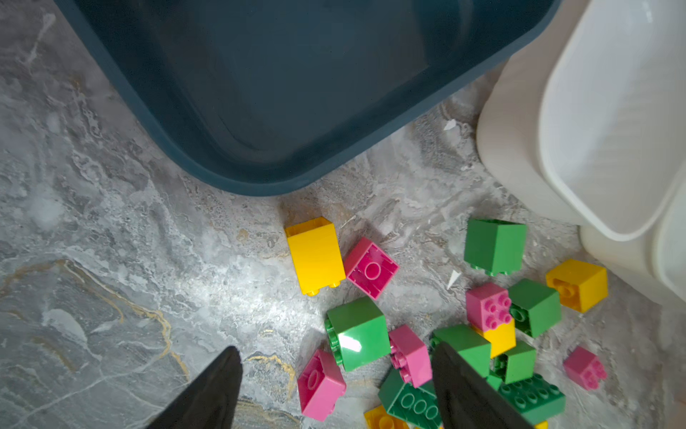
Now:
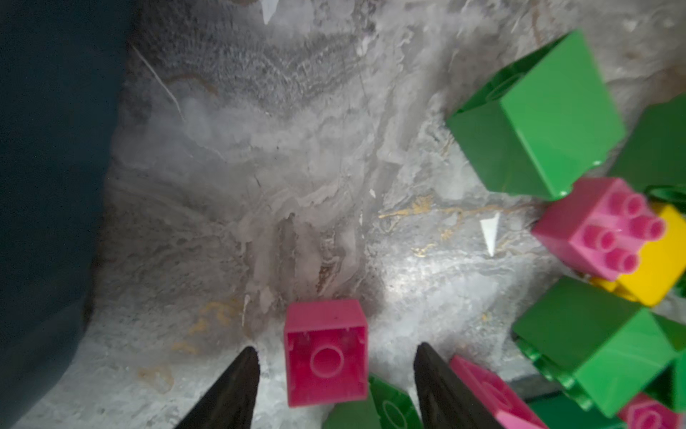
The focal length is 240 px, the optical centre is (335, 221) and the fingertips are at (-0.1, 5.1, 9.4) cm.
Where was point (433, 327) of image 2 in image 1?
[406, 302]
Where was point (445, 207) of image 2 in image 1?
[446, 252]
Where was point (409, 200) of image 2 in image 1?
[438, 237]
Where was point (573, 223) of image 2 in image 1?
[484, 295]
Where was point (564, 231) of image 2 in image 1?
[480, 296]
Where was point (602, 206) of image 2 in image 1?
[497, 295]
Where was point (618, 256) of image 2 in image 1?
[491, 320]
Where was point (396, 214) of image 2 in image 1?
[430, 237]
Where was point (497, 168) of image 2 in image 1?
[476, 250]
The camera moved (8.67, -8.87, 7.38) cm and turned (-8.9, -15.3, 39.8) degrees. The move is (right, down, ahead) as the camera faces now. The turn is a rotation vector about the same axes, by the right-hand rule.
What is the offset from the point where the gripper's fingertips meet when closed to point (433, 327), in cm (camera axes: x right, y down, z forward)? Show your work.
Match in image 1: (406, 302)
Lens distortion: small
Corrected for the turn = (406, 302) rotated by (8.9, 15.3, -39.8) degrees = (505, 179)
Disparity in y = 179 - 327 = -148 px
Pixels from centre = 179 - 221 = -42 px
Depth = (focal length × move down - pixels from centre × move ahead) / disparity = (240 × (-8.87) - (-42) × 7.38) / (-148) = (-2128.8 - (-309.96)) / (-148) = -1818.84 / (-148) = 12.3 cm
Right of the camera ≈ 5.0 cm
Down from the camera ≈ 5.1 cm
Offset = (right, down, depth) - fingertips = (5.0, 5.1, 12.3) - (-0.1, 5.1, 9.4) = (5.1, 0.0, 2.9) cm
Would the fingertips close on that exact spot? no
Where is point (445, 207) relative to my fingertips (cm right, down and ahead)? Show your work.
Match in image 1: (446, 252)
Lens distortion: small
Corrected for the turn = (446, 252) rotated by (8.9, 15.3, -39.8) degrees = (514, 101)
Disparity in y = 101 - 207 = -106 px
Pixels from centre = 101 - 221 = -120 px
Depth = (focal length × move down - pixels from centre × move ahead) / disparity = (240 × (-8.87) - (-120) × 7.38) / (-106) = (-2128.8 - (-885.6)) / (-106) = -1243.2 / (-106) = 11.7 cm
Right of the camera = (x - centre x) × depth / focal length = (445 - 335) × 11.7 / 240 = 5.4 cm
Down from the camera = (y - centre y) × depth / focal length = (207 - 221) × 11.7 / 240 = -0.7 cm
Offset = (right, down, depth) - fingertips = (5.4, -0.7, 11.7) - (-0.1, 5.1, 9.4) = (5.5, -5.8, 2.3) cm
Would the fingertips close on that exact spot? no
